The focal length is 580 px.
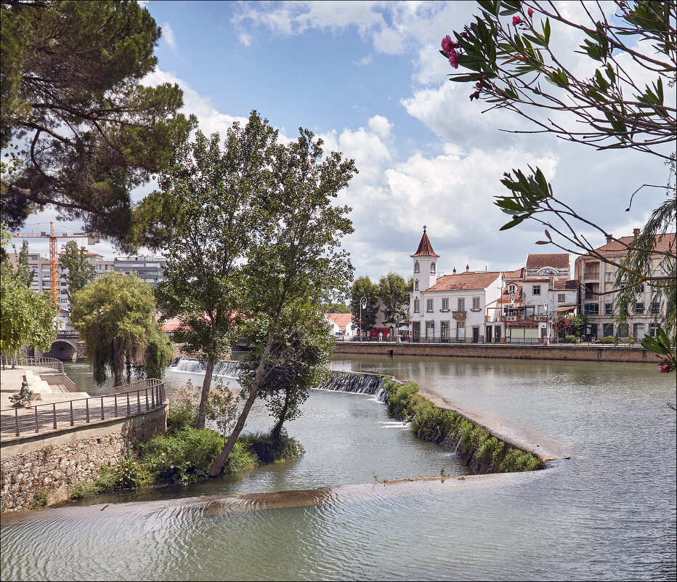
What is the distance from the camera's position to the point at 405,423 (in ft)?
77.7

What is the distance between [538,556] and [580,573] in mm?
669

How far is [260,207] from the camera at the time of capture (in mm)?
15508

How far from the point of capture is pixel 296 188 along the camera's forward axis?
1520 centimetres

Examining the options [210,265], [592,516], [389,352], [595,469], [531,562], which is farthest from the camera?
[389,352]

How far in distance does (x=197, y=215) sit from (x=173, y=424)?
640cm

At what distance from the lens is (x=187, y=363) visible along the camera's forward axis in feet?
167

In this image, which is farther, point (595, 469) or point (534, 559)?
point (595, 469)

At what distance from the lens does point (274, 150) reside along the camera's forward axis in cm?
1589

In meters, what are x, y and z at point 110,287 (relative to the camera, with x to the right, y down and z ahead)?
(-10.20, -0.16, 25.95)

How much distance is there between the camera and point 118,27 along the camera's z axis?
12102 millimetres

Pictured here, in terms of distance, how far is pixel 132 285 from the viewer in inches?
1048

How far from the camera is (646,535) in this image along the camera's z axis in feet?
31.8

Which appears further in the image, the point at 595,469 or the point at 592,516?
the point at 595,469

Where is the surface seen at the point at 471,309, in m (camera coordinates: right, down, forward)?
(14.72, 2.01, 63.97)

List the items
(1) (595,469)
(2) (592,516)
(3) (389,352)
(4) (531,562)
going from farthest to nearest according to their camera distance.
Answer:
(3) (389,352) > (1) (595,469) > (2) (592,516) > (4) (531,562)

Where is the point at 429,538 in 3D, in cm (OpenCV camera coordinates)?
(150, 408, 954)

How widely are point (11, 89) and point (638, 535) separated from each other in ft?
42.6

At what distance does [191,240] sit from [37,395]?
8.30 metres

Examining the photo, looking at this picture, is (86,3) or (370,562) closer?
(370,562)

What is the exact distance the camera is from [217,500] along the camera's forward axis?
477 inches

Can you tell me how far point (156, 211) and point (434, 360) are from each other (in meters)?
41.3

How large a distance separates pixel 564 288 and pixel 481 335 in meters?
9.97
